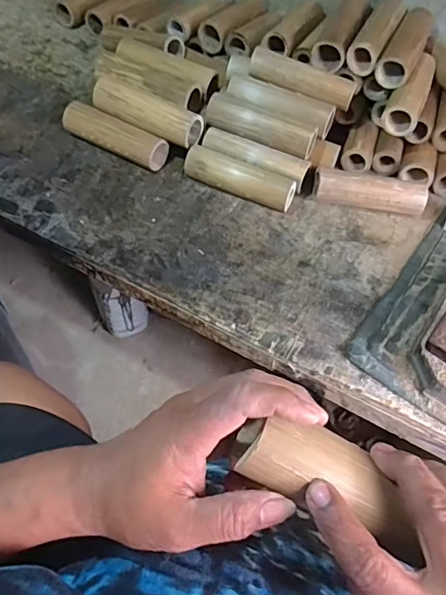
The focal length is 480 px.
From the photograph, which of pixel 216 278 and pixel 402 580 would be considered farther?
pixel 216 278

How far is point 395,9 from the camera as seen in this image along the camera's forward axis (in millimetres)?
830

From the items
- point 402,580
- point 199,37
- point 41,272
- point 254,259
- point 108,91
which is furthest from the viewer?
point 41,272

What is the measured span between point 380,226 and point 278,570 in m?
0.61

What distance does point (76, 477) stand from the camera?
28.8 centimetres

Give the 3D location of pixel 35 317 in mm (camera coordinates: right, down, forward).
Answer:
(-482, 52, 1272)

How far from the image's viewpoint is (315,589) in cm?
29.1

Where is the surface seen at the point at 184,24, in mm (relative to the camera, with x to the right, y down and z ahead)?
(-73, -527, 943)

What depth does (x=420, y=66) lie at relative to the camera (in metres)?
0.80

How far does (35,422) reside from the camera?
2.044 feet

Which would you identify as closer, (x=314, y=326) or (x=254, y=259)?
(x=314, y=326)

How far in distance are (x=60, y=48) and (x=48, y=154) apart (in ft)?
1.11

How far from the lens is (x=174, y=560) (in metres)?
0.29

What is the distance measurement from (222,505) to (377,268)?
550 millimetres

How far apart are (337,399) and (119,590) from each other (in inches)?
15.94

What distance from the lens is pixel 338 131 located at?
0.90m

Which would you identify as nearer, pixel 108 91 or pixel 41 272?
pixel 108 91

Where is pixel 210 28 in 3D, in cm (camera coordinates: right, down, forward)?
(-2.2, -51.4, 93.1)

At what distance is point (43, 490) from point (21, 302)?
1.10 meters

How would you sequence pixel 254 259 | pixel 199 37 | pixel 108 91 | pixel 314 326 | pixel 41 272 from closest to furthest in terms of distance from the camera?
pixel 314 326, pixel 254 259, pixel 108 91, pixel 199 37, pixel 41 272

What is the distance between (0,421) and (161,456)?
0.42 m

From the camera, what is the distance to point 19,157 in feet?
2.72

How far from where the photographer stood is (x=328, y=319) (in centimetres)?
66.3
